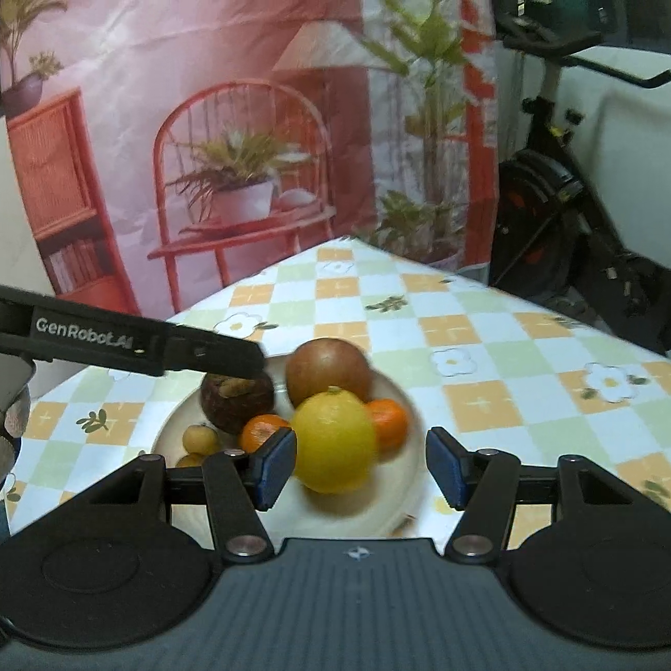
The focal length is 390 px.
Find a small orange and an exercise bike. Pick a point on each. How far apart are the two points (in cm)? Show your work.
Small orange: pixel (391, 422), depth ~ 25.5 cm
Exercise bike: pixel (557, 238), depth ~ 100.0 cm
Difference across the image ~ 66.7 cm
Depth difference = 100.0 - 25.5 = 74.5 cm
Total distance = sqrt(difference across the image**2 + depth difference**2) = sqrt(66.7**2 + 74.5**2) = 100.0 cm
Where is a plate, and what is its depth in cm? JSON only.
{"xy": [371, 511], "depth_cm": 22.4}
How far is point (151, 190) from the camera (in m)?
0.73
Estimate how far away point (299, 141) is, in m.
0.81
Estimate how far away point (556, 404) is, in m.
0.29
